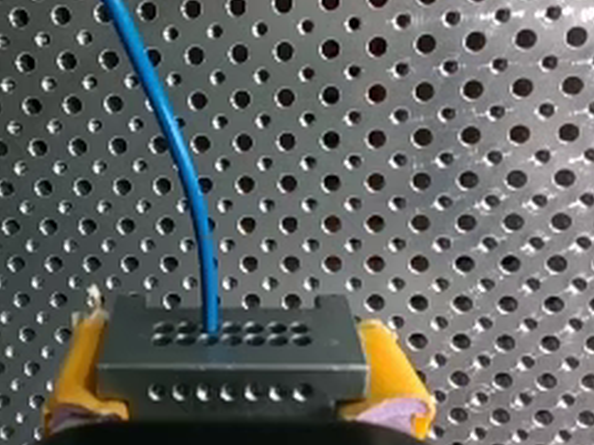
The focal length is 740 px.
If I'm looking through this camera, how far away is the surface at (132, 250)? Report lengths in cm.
About 36.4 cm
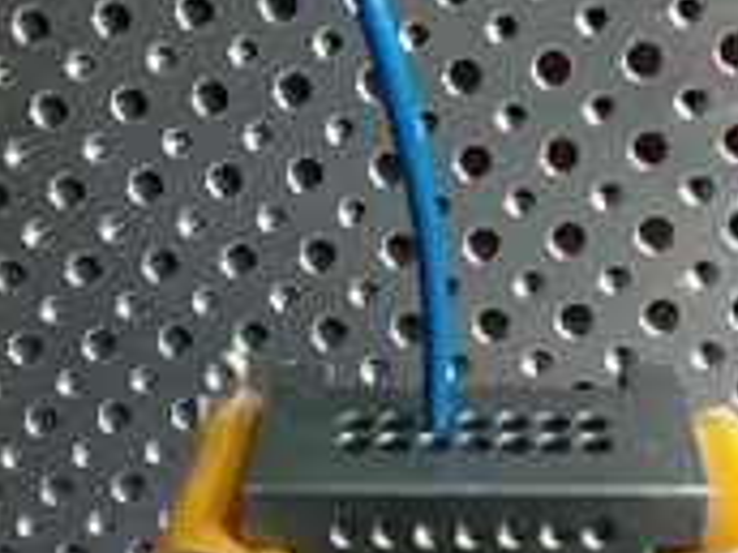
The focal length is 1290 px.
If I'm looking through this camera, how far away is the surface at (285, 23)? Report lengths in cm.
About 29.5 cm
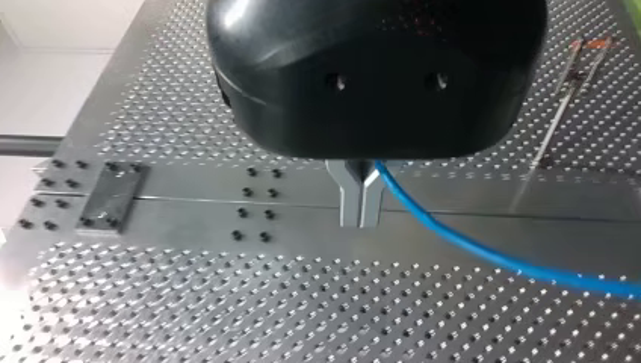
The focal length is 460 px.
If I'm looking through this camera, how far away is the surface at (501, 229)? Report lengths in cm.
About 49.0 cm
